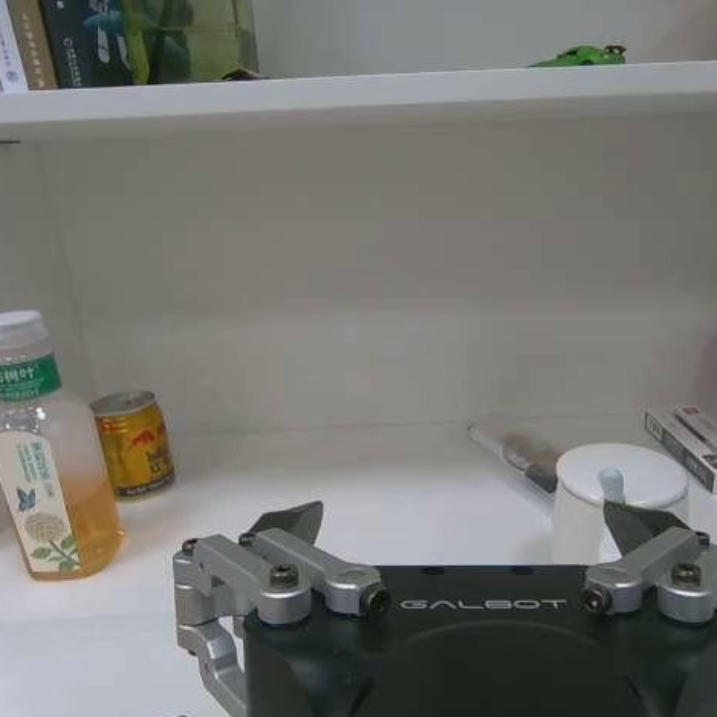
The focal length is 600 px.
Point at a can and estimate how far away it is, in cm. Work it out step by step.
Pixel: (133, 444)
Opposite edges: (122, 392), (147, 493)
Span in pixels = sqrt((147 - 122)^2 + (493 - 392)^2) = 104 px
Real span: about 10.0 cm
Distance from the camera = focal length * real span / span in pixels = 600 * 10.0 / 104 = 57.7 cm
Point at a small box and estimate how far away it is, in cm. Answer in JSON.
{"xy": [707, 447], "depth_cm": 58.1}
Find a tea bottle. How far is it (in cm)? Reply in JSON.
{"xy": [34, 460], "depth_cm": 42.7}
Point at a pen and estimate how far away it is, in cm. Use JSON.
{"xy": [508, 450], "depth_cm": 60.6}
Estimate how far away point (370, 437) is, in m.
0.686
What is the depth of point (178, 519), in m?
0.544
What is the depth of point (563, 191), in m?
0.630
